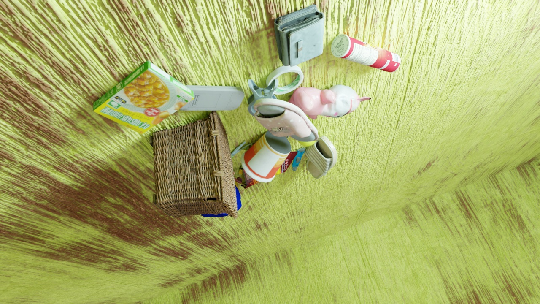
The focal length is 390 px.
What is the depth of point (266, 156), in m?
1.131
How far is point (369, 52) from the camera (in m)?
0.916
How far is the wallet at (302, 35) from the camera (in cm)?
81.5
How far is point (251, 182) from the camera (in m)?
1.351
